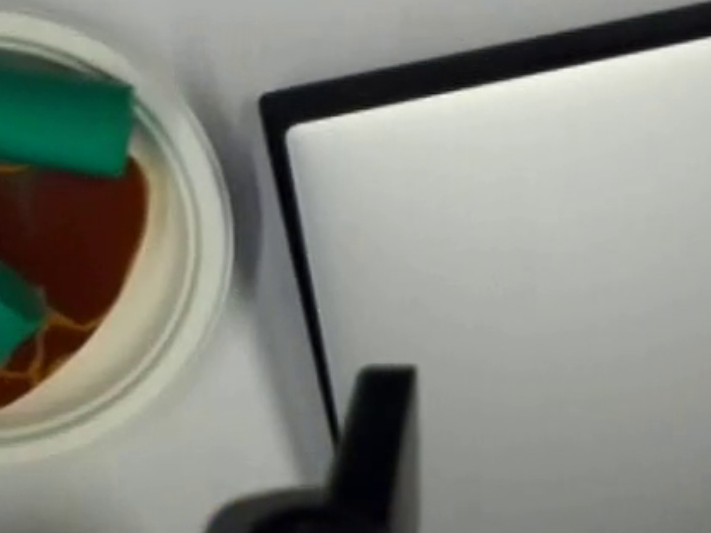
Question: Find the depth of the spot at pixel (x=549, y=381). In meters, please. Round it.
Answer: Roughly 0.45m from the viewpoint.

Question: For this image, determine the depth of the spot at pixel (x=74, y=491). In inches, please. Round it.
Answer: Looks like 18in.

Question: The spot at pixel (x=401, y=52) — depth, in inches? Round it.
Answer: I'd estimate 18in.

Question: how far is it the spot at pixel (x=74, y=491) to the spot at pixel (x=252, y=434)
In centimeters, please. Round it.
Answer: Around 6cm.

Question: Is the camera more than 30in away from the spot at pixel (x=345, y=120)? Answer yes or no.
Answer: No.

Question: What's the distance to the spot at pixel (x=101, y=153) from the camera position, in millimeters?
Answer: Somewhere near 394mm.

